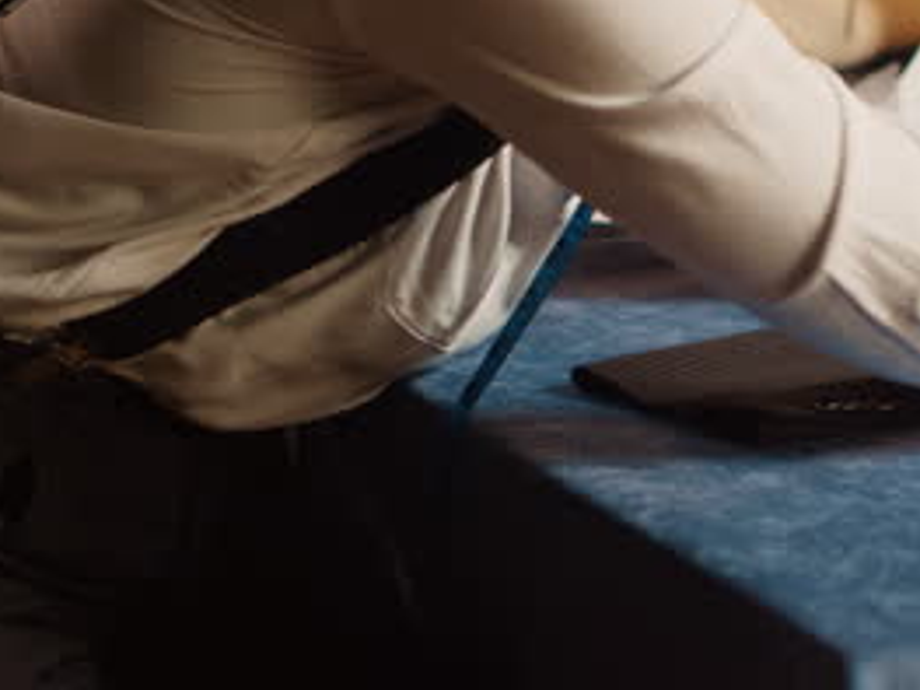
So how far away from us is the spot at pixel column 428, row 134 in this picture?
2.01 metres, roughly.
How far is the spot at pixel column 515, row 485 from me, looking through this camera?
1.99 metres from the camera.
Is the suspender strap at column 288, row 239 less than 4 metres out from the lens? Return a boolean.
True
How far away does the spot at pixel column 141, row 204 sit from the point where this was shot?
Maybe 2.01 metres.
I want to know how far the spot at pixel column 1, row 288 is from the camera.
About 2.02 metres from the camera.
I'm wondering how far the spot at pixel column 515, row 485 is from the suspender strap at column 288, row 239.
Close to 0.21 metres.
